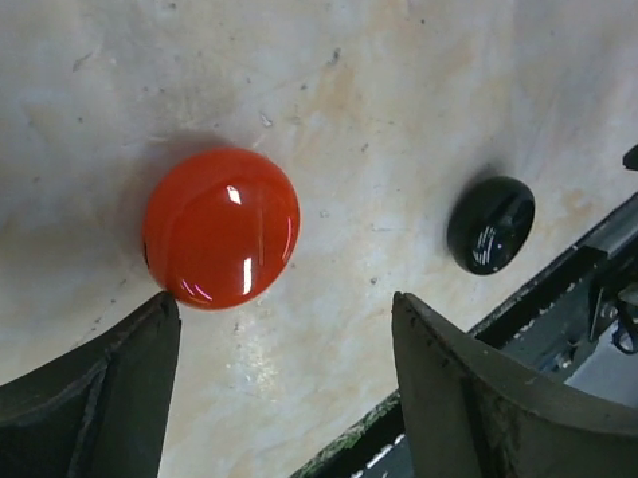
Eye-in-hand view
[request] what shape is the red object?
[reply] round, like a smooth disc
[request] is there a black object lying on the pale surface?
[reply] yes, there is
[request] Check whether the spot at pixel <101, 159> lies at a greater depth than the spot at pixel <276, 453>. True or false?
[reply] False.
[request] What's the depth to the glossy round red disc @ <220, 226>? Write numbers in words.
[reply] Fourteen centimetres.
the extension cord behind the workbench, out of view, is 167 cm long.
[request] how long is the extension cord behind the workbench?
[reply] 167 cm
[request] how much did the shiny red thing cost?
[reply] i can't tell its price from a photo.
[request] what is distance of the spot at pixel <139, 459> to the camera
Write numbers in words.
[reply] Eleven centimetres.
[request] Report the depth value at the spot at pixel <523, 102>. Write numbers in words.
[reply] Twenty-five centimetres.
